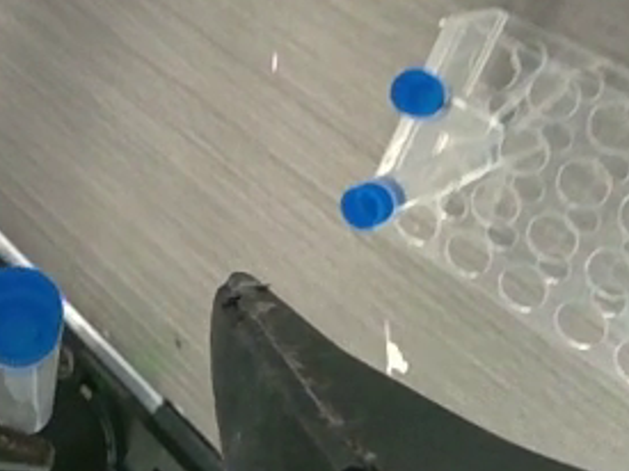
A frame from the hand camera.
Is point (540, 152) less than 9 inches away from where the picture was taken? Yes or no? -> no
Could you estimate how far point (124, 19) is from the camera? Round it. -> roughly 17 inches
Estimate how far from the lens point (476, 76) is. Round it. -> roughly 13 inches
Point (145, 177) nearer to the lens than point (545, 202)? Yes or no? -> no
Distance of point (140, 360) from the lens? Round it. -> roughly 18 inches
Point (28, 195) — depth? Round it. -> roughly 19 inches
